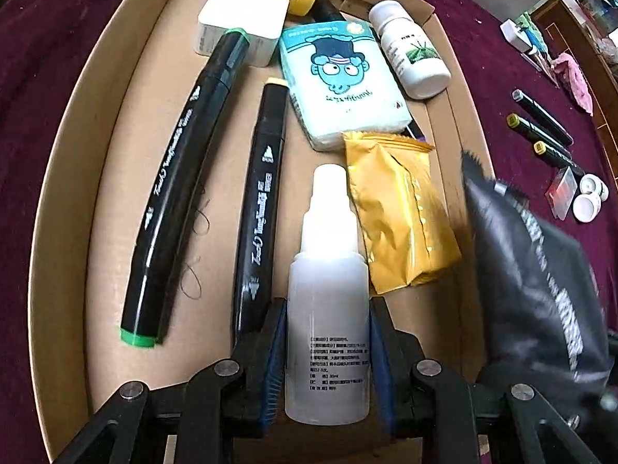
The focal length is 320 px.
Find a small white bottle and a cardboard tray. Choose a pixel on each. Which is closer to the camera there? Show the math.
Small white bottle: pixel (327, 356), depth: about 9.9 cm
Cardboard tray: pixel (139, 71), depth: about 13.0 cm
Comparison: 9.9 < 13.0
Closer to the camera: small white bottle
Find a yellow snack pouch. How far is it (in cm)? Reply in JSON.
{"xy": [405, 224], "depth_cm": 12.8}
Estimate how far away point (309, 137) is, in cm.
14.9
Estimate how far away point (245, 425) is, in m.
0.064
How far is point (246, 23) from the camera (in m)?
0.134
